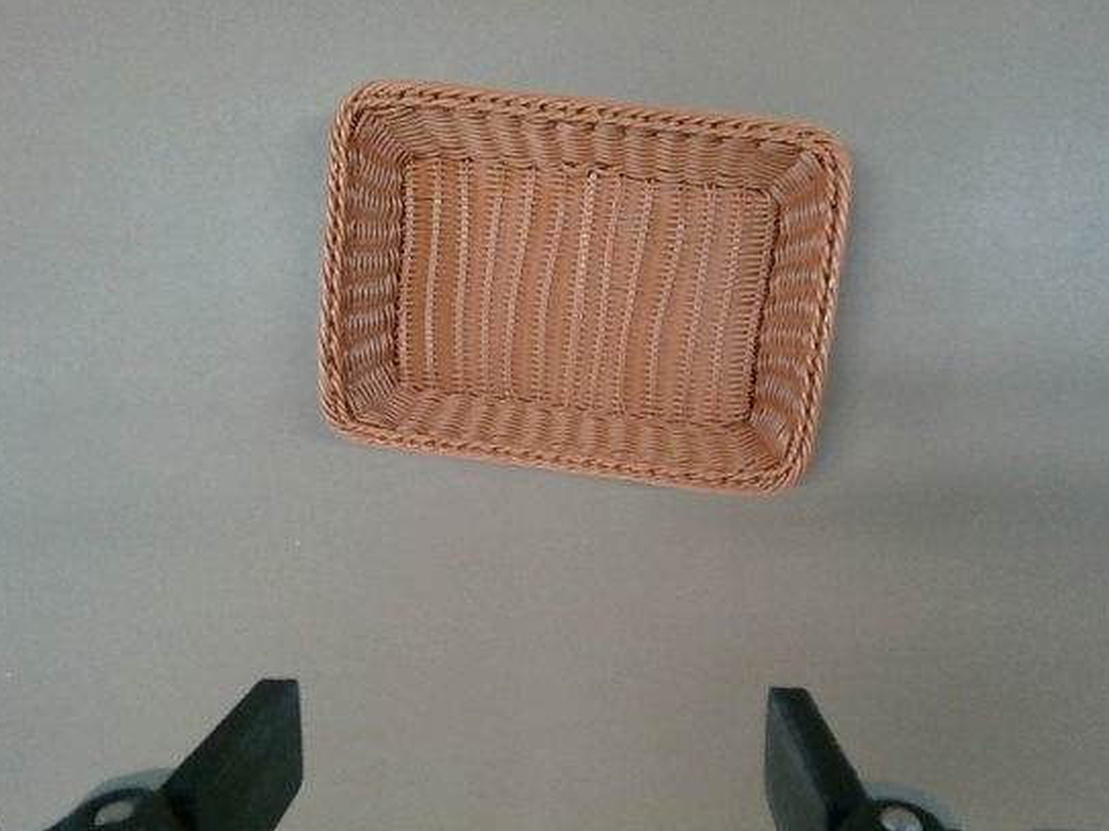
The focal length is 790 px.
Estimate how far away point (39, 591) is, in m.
0.66
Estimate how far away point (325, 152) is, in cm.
58.8
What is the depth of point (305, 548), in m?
0.64
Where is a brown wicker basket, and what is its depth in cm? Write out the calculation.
Position in the image: (574, 284)
Endpoints: (325, 260), (833, 313)
Span in pixels = √((833 - 325)² + (313 - 260)²) = 511 px
Real span ≈ 34.5 cm
Depth = focal length · real span / span in pixels = 790 · 34.5 / 511 = 53.3 cm
